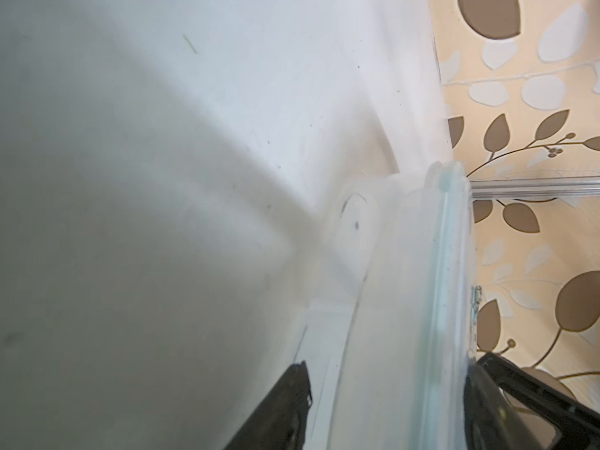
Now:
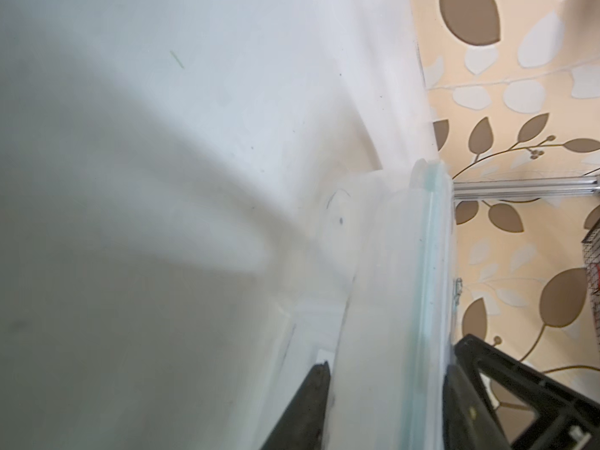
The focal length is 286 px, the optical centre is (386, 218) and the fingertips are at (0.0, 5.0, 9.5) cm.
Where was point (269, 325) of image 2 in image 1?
[282, 327]
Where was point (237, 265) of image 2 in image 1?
[252, 265]
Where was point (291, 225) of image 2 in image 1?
[307, 224]
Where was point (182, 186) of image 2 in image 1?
[196, 181]
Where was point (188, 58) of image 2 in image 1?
[201, 43]
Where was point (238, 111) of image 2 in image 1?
[254, 103]
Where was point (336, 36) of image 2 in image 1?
[355, 27]
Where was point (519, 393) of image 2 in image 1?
[545, 416]
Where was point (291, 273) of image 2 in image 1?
[307, 274]
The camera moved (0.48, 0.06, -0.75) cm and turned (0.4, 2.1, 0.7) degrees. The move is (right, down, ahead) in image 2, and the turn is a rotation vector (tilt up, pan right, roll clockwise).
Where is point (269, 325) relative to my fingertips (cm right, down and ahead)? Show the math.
In image 1: (282, 327)
Lens distortion: small
Corrected for the turn = (282, 327) rotated by (-0.4, -2.1, -0.7) degrees = (271, 332)
Disparity in y = 332 - 325 = 7 px, too small to triangulate
Estimated depth ~ 12.0 cm
Right of the camera ~ -4.9 cm
Down from the camera ~ 4.2 cm
Offset = (right, down, depth) - fingertips = (-4.9, 4.2, 12.0) - (0.0, 5.0, 9.5) = (-4.9, -0.8, 2.5) cm
Is that point where the fingertips would close? no
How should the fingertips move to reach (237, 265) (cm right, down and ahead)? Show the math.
In image 1: (252, 265)
Lens distortion: small
Corrected for the turn = (252, 265) rotated by (-0.4, -2.1, -0.7) degrees = (239, 270)
Disparity in y = 270 - 265 = 5 px, too small to triangulate
Estimated depth ~ 10.4 cm
Right of the camera = (x - centre x) * depth / focal length = (237 - 386) * 10.4 / 286 = -5.4 cm
Down from the camera = (y - centre y) * depth / focal length = (265 - 218) * 10.4 / 286 = 1.7 cm
Offset = (right, down, depth) - fingertips = (-5.4, 1.7, 10.4) - (0.0, 5.0, 9.5) = (-5.4, -3.3, 0.9) cm
Is that point where the fingertips would close? no
